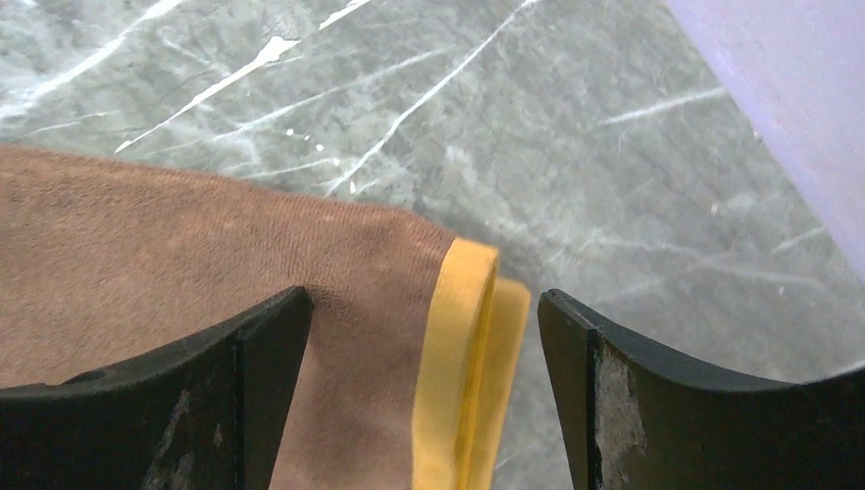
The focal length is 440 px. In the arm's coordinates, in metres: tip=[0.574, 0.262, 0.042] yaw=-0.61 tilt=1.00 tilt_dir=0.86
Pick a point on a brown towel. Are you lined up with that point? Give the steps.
Brown towel: pixel (145, 249)
Going straight down, the gripper lands at: (422, 298)
Gap right in the image ≈ -0.097 m
Gap up in the image ≈ 0.016 m
Image right, in the arm's axes = (cos(yaw), sin(yaw)) = (cos(-0.61), sin(-0.61)) = (0.820, -0.573)
Image up, in the arm's axes = (-sin(yaw), cos(yaw)) = (0.573, 0.820)
Move = gap right × image right + gap up × image up = -0.097 × (0.820, -0.573) + 0.016 × (0.573, 0.820) = (-0.070, 0.069) m
Goal = tip + move = (0.574, 0.262) + (-0.070, 0.069) = (0.504, 0.331) m
Distance to move = √((-0.070)² + 0.069²) = 0.098 m
Lined up (within 0.02 m)? 0.098 ≥ 0.02, so no
